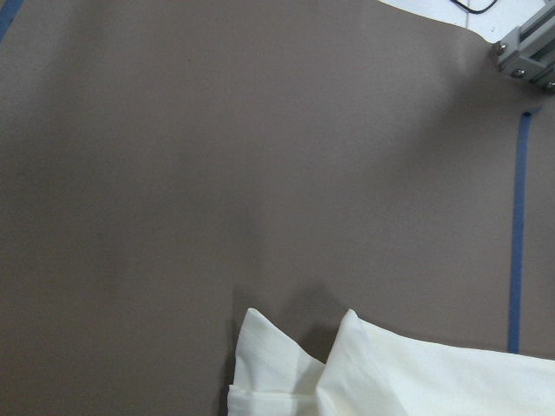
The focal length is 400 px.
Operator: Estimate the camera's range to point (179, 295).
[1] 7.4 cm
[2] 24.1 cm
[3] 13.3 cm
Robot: 2
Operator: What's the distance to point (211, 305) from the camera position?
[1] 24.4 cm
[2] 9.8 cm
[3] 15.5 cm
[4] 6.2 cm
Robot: 1
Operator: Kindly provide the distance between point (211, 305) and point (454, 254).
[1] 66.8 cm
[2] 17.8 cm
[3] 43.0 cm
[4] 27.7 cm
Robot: 2
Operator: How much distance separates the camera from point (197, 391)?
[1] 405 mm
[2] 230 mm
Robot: 2
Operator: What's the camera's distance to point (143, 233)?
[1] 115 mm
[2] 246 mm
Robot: 2
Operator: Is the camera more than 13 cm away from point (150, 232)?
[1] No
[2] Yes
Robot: 2
